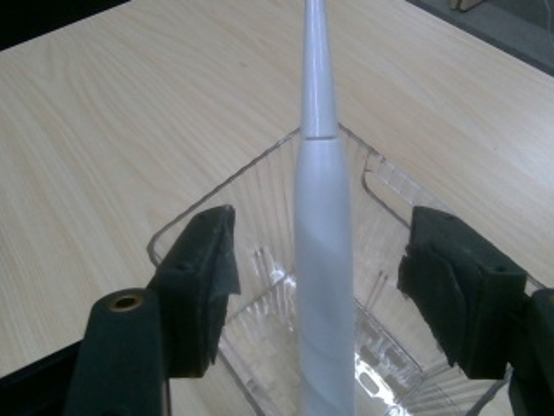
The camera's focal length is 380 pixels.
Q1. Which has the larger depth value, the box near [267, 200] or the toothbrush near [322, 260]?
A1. the box

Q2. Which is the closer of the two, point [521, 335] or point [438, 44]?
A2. point [521, 335]

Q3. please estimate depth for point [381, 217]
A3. 16.3 centimeters

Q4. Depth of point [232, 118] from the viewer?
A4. 32.5 centimeters

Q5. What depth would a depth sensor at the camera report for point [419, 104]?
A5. 32.5 centimeters

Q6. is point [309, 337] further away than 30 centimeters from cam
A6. no

